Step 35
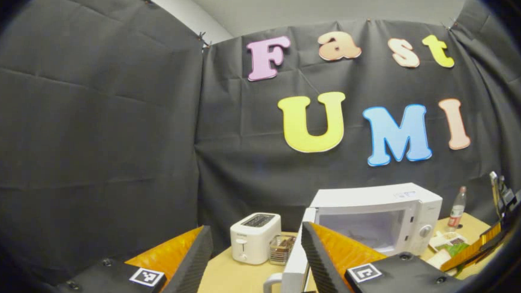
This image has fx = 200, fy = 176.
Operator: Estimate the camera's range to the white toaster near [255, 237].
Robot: 0.576 m
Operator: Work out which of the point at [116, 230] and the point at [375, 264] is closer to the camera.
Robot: The point at [375, 264]
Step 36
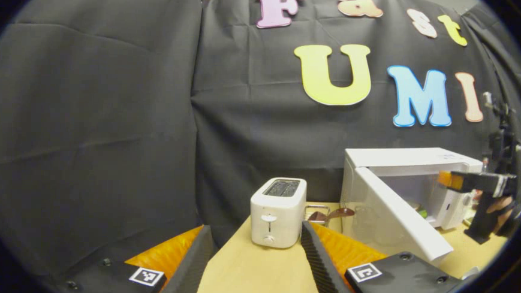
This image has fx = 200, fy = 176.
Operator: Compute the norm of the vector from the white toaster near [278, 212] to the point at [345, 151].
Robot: 0.407 m
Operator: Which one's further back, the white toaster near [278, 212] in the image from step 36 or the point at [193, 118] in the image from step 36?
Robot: The point at [193, 118] in the image from step 36
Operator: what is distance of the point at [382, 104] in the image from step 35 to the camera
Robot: 0.833 m
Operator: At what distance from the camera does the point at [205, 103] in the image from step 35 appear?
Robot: 1.152 m
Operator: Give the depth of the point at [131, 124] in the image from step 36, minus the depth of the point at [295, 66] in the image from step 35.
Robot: -0.492 m
